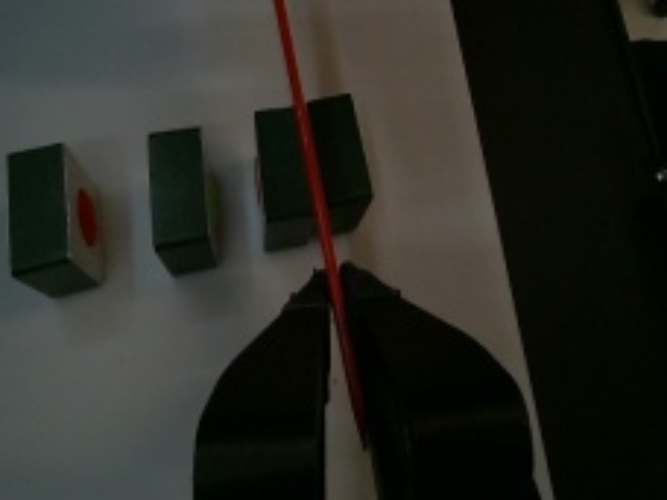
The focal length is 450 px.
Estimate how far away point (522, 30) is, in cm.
24.5
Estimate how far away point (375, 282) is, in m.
0.123
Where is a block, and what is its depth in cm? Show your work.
Position in the image: (54, 206)
Endpoints: (10, 223), (101, 217)
Apparent span = √((101 - 10)² + (223 - 217)²) = 91 px
True span ≈ 3.4 cm
Distance from the camera = focal length × true span / apparent span = 450 × 3.4 / 91 = 16.8 cm
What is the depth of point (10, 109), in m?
0.203
